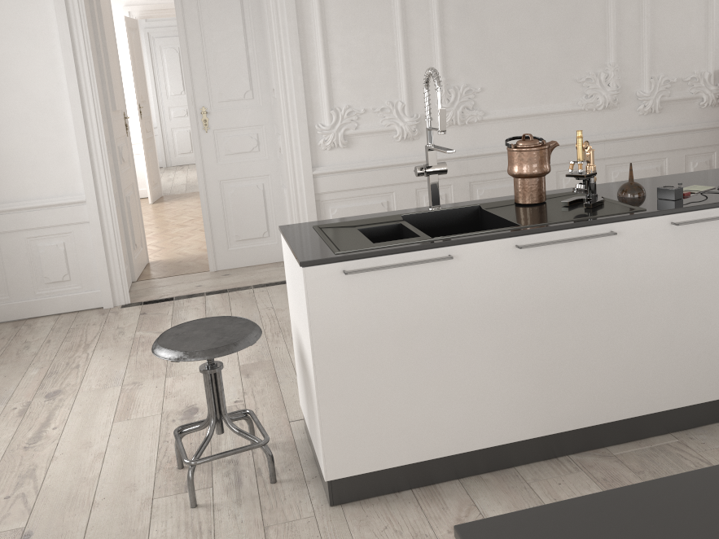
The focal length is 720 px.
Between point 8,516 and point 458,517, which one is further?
point 8,516

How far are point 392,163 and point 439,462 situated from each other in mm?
3046

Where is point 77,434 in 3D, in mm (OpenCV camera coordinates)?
(-1253, 729, 3293)

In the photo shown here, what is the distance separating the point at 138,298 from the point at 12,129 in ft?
4.71

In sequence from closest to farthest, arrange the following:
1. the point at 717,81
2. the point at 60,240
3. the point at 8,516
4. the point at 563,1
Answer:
the point at 8,516 < the point at 60,240 < the point at 563,1 < the point at 717,81

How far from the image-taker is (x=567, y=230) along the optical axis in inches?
99.2

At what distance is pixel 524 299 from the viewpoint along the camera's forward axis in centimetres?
255

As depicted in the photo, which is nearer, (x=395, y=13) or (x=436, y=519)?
(x=436, y=519)

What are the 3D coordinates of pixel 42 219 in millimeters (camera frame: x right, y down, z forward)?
(-2141, -341, 4884)

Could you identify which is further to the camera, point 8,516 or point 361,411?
point 8,516

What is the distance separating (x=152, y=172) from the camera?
9594 millimetres

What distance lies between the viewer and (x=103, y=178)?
16.1 ft

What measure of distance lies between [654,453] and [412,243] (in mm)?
1215

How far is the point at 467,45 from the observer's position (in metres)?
5.24

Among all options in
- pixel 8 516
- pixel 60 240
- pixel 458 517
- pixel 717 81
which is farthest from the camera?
pixel 717 81

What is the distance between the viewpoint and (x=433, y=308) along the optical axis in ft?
8.14

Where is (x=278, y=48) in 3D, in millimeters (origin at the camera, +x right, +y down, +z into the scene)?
(-573, -1552, 4954)

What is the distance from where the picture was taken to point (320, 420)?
8.16ft

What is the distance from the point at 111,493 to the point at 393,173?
3.21 meters

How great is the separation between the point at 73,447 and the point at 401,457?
150cm

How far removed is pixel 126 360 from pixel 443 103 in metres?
2.85

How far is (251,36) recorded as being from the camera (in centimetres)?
544

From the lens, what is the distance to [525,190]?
2.89 metres
